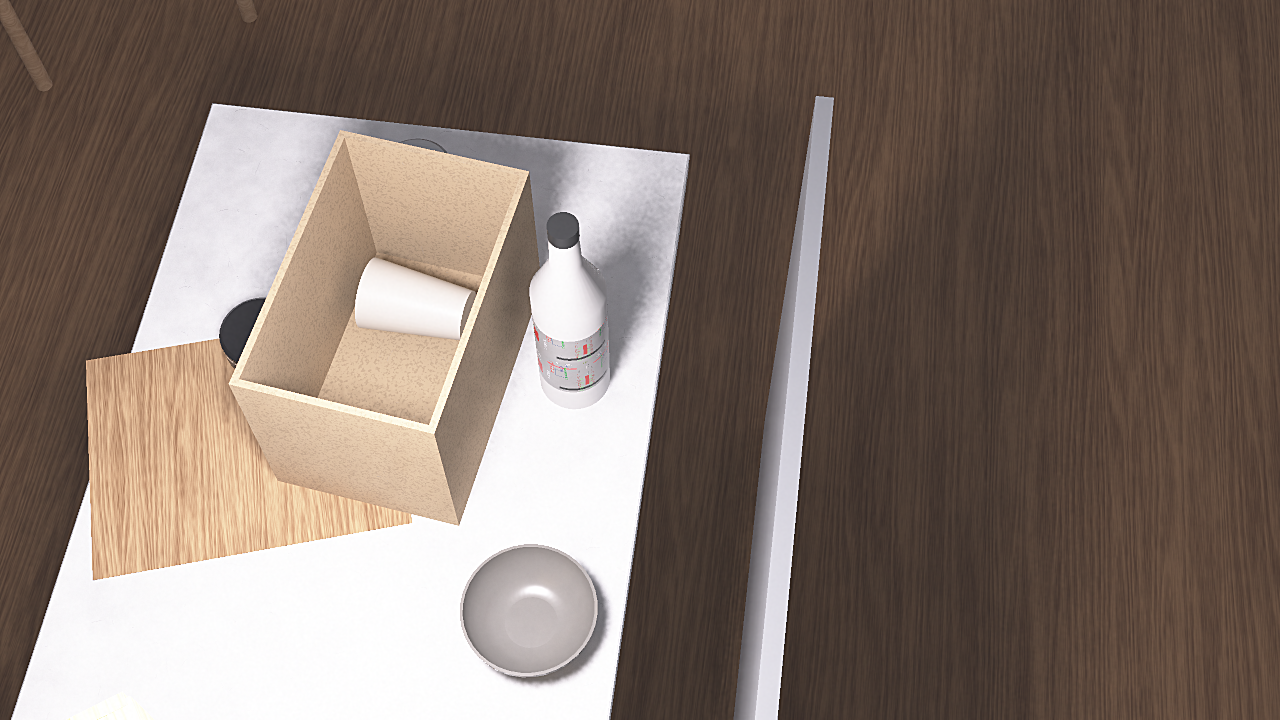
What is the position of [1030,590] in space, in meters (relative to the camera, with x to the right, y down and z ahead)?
(0.582, 0.343, 2.319)

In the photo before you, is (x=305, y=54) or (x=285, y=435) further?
(x=305, y=54)

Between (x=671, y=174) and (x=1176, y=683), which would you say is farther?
(x=1176, y=683)

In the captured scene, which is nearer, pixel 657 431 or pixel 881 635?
pixel 881 635

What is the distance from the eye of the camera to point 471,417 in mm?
1550

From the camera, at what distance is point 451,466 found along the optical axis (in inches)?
59.56

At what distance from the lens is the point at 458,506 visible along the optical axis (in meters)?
1.58

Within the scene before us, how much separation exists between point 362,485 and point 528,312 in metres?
0.27

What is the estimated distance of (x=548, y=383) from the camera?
5.390 ft

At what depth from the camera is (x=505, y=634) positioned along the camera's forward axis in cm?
155.0

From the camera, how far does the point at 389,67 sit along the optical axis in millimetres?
2788

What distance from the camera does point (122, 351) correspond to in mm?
2513

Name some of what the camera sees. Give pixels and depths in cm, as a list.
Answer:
- cup [411,302]: 165.2 cm

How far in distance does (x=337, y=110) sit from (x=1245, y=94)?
1.61 metres

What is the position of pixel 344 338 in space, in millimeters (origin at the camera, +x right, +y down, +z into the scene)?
(-325, -24, 1711)

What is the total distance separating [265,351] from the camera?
1.49 m

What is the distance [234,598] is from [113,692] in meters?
0.14

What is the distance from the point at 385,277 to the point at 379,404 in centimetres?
13.7
